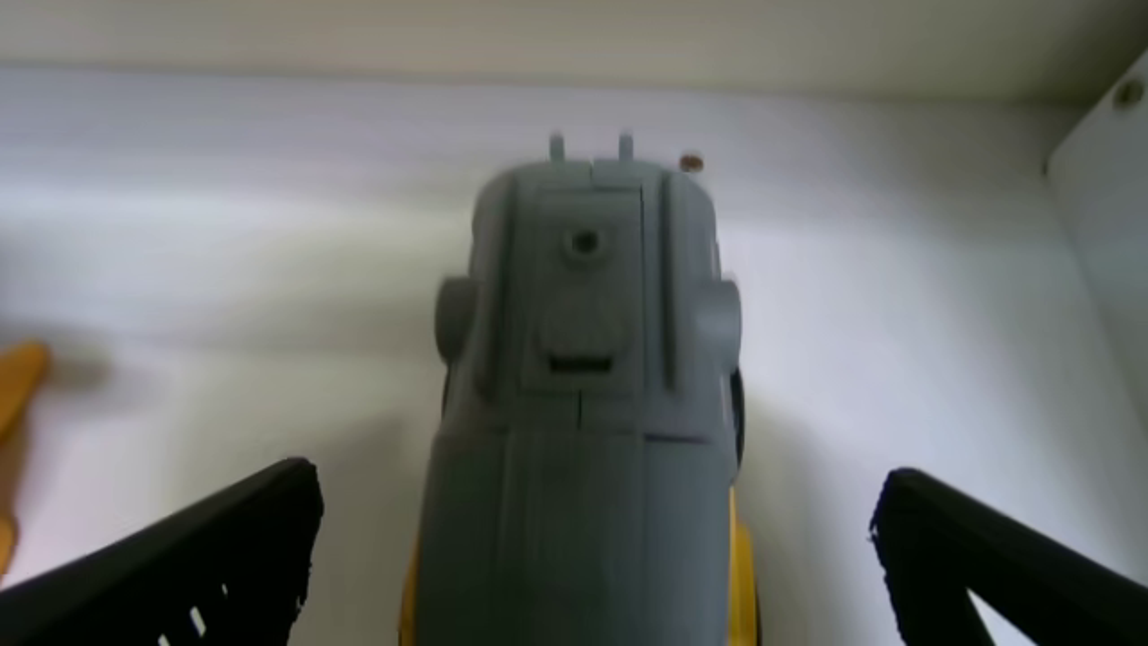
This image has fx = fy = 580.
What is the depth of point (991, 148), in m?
0.177
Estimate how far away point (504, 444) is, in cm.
7.3
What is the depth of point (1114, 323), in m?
0.145
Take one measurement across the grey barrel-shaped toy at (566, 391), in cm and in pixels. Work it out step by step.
Real span: about 3.8 cm
Opposite edges: (446, 389), (730, 396)
Apparent span = sqrt((730 - 446)^2 + (396 - 389)^2) = 284 px
